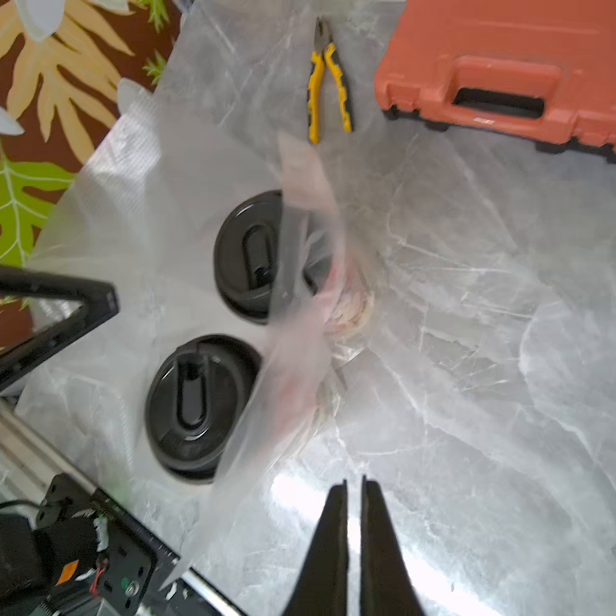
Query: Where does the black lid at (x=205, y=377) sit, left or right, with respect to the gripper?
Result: left
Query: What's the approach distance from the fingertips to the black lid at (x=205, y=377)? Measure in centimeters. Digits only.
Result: 11.2
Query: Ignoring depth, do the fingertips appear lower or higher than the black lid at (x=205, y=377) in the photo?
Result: lower
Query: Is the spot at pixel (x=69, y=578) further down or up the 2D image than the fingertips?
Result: down
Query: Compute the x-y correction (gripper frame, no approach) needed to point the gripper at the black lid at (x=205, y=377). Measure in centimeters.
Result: 8.9 left; 4.5 down
